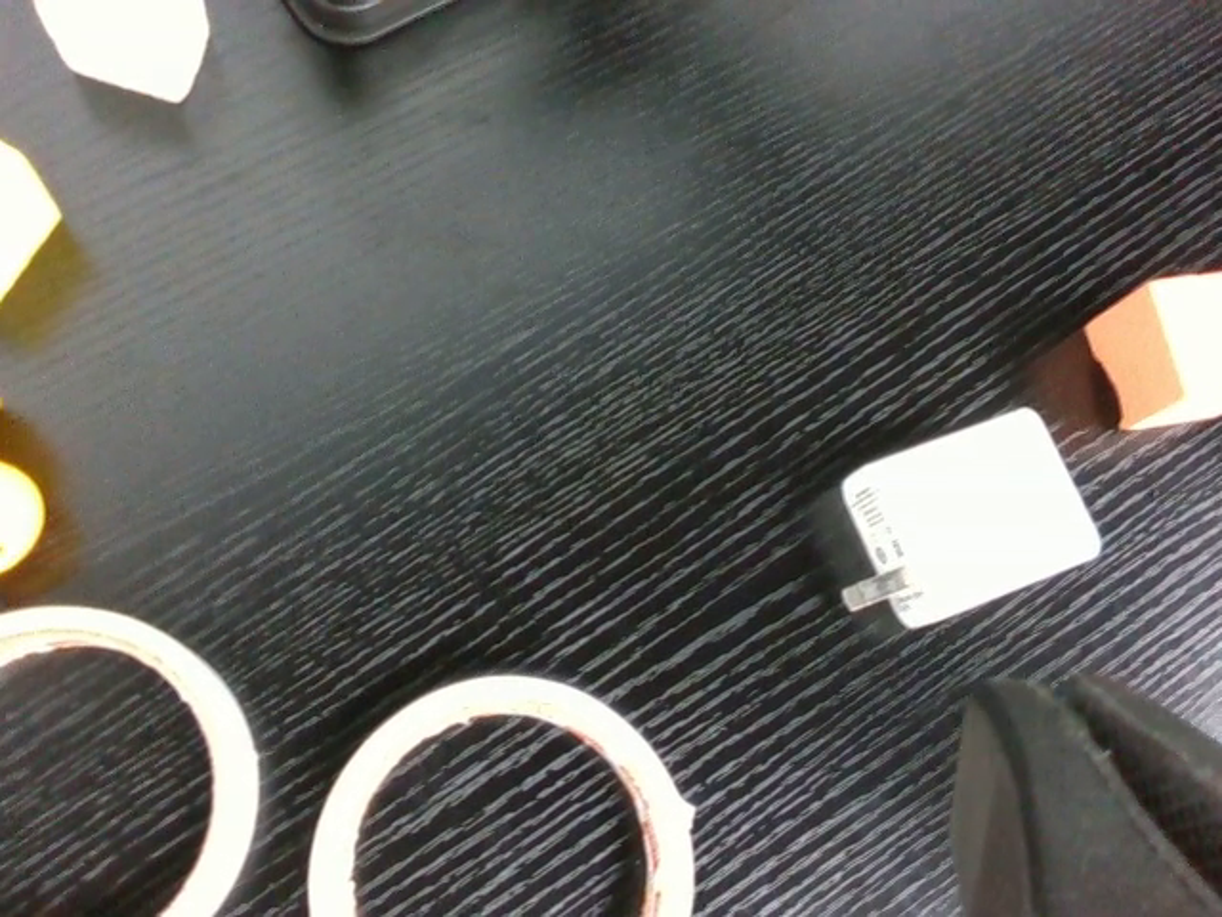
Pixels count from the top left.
Is a small rightward camera yaw a good way to centre the white plug adapter?
yes
If only the left half of the picture were blacked out, would the white plug adapter be mostly blacked out too?
no
If the camera wanted to lean toward the orange block at pixel x=1161, y=350, which way would it lean, right or left?
right
